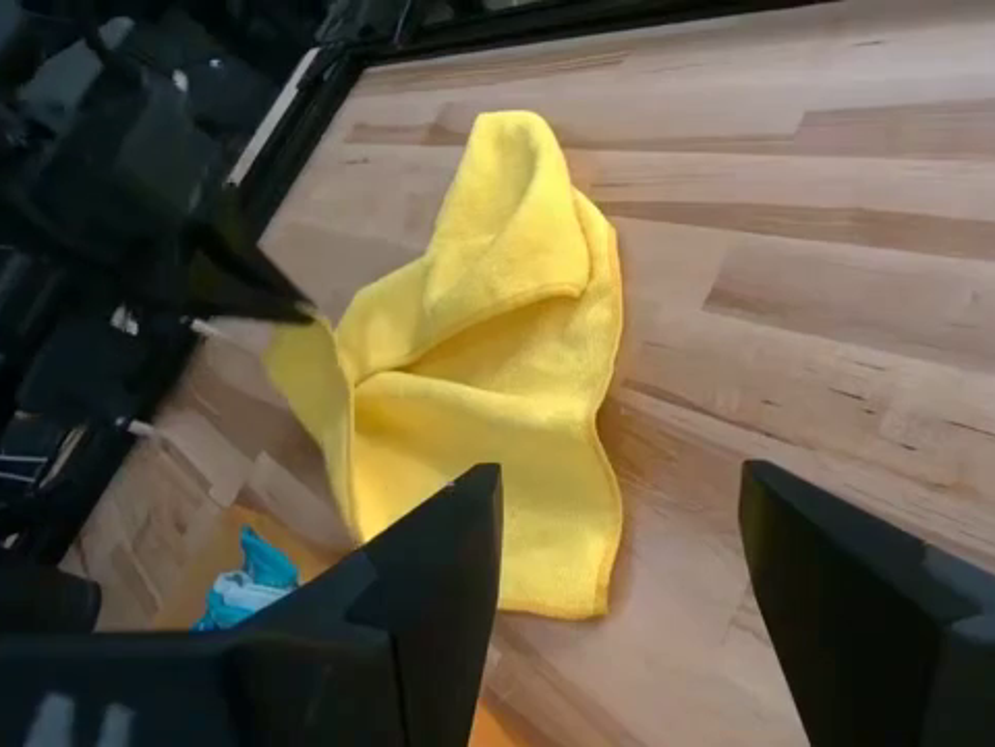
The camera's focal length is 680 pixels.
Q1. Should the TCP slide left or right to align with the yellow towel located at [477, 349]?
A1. Left!

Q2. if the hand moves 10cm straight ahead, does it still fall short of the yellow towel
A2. yes

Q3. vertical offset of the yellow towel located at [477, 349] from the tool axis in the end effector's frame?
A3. Down 6.6cm

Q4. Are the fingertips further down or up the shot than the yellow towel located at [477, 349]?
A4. Down

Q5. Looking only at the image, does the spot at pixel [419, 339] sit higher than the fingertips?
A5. Yes

